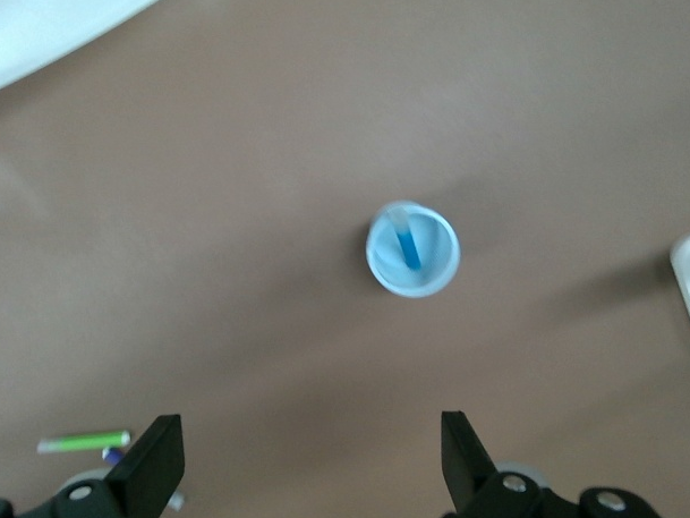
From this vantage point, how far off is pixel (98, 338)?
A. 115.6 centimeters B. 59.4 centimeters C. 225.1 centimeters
B
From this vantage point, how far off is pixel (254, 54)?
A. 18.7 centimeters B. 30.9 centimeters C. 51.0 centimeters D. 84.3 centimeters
C
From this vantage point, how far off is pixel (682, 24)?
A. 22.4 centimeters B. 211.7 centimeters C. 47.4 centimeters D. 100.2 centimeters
C
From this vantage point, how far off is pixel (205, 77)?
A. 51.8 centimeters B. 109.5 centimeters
A
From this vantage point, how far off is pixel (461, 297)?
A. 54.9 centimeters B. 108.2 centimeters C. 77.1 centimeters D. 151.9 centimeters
A
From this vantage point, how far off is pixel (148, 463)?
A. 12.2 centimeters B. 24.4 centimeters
A
